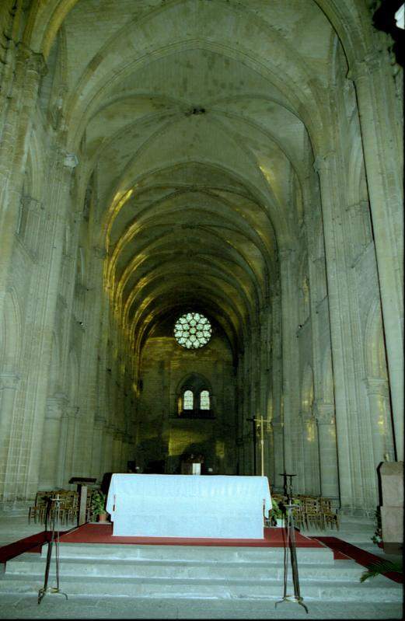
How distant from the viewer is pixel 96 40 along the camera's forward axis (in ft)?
54.5

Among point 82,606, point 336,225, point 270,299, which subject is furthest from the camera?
point 270,299

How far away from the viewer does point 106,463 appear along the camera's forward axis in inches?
1089

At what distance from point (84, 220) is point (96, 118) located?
425 cm

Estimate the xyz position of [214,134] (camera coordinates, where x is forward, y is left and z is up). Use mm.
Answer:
(22922, -582, 8259)

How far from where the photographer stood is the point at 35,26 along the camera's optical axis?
1270 centimetres

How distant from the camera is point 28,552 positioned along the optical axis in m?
6.81

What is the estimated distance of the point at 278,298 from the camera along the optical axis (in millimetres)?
25594

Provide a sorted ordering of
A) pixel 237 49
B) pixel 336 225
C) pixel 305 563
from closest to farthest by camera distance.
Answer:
pixel 305 563
pixel 336 225
pixel 237 49

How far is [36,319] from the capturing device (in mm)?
13688

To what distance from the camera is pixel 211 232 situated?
104 ft

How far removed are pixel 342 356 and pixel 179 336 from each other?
31.1 m

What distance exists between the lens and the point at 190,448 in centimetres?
4078

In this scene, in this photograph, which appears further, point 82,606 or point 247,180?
point 247,180

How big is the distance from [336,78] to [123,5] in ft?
24.7

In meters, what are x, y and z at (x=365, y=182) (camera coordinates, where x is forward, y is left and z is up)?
(13.91, -4.64, 3.64)

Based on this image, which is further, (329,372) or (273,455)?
(273,455)

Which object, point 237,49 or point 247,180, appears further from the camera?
point 247,180

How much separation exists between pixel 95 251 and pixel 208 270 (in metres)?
15.8

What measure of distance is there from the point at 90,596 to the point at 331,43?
17.0 meters

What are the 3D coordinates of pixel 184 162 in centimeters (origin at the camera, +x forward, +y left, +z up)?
(2484, 91, 749)

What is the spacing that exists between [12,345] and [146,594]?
859 centimetres

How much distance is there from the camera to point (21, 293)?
13219mm
